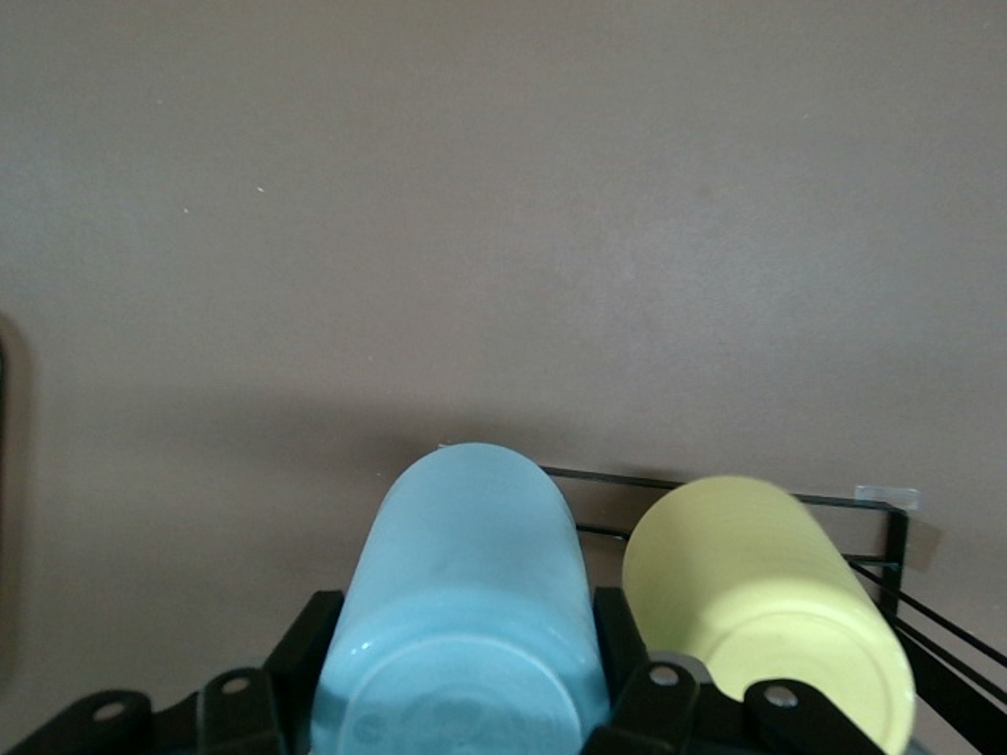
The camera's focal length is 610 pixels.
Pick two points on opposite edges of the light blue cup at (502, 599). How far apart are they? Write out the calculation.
True span ≈ 5.6 cm
Edges: (345, 599), (590, 599)
Apparent span = 590 - 345 = 245 px
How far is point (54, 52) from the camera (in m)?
0.303
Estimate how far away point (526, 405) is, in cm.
30.6
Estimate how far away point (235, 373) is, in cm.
31.1
